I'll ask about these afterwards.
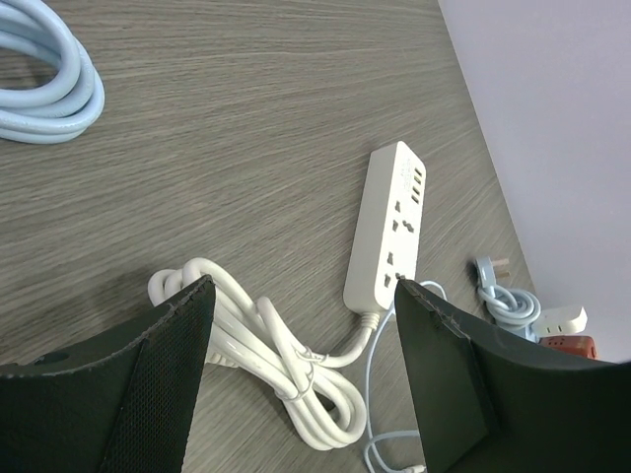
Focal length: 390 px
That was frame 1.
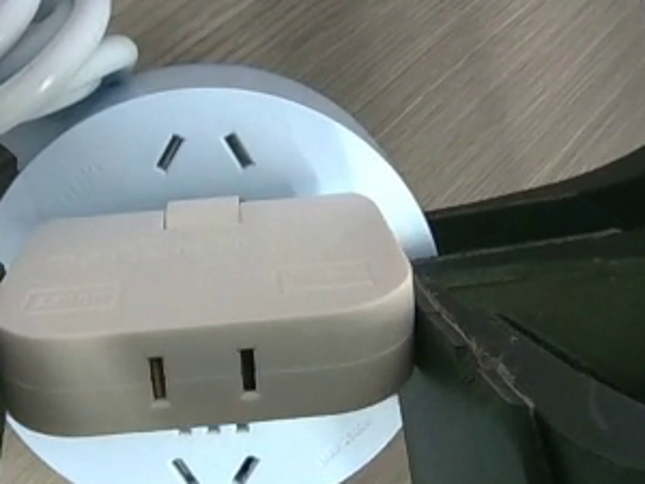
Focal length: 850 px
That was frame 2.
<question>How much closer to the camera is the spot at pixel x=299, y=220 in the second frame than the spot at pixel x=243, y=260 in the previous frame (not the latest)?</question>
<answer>9.2 centimetres</answer>
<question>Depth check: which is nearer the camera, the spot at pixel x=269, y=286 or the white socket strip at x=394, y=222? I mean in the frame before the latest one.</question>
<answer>the spot at pixel x=269, y=286</answer>
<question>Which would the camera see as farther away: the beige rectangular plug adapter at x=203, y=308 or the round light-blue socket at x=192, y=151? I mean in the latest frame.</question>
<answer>the round light-blue socket</answer>
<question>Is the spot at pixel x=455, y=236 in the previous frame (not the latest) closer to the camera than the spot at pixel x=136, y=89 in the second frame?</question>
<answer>nope</answer>
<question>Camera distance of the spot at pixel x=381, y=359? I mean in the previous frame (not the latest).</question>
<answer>31.9 centimetres</answer>
